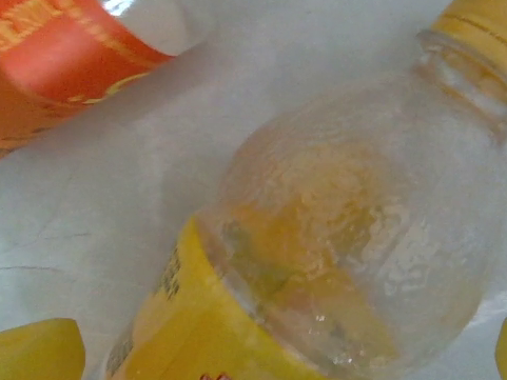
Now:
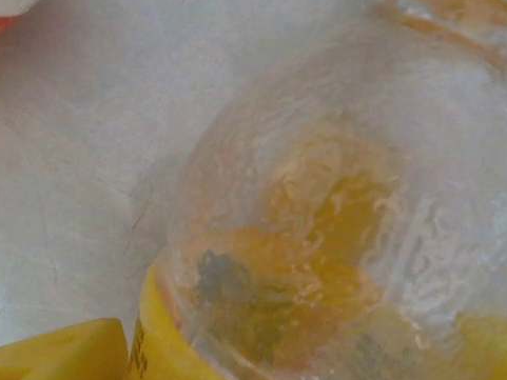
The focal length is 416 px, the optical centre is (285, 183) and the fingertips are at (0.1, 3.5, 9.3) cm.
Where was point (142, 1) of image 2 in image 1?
[258, 42]
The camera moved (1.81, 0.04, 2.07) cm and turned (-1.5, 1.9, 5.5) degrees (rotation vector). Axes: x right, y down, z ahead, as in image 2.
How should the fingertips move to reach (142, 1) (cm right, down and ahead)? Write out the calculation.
Match in image 1: (258, 42)
Lens distortion: small
Corrected for the turn = (258, 42) rotated by (1.5, -1.9, -5.5) degrees = (230, 33)
Disparity in x = 230 − 142 = 88 px
Pixels from centre = 230 − 285 = -55 px
Depth = (focal length × move right − pixels from centre × move ahead) / disparity = (416 × 1.81 − (-55) × 2.07) / 88 = (752.96 − (-113.85)) / 88 = 866.81 / 88 = 9.9 cm
Right of the camera = (x − centre x) × depth / focal length = (142 − 285) × 9.9 / 416 = -3.4 cm
Down from the camera = (y − centre y) × depth / focal length = (1 − 183) × 9.9 / 416 = -4.3 cm
From the fingertips = (right, down, depth) − fingertips = (-3.4, -4.3, 9.9) − (0.1, 3.5, 9.3) = (-3.5, -7.8, 0.6) cm
Between the fingers? no
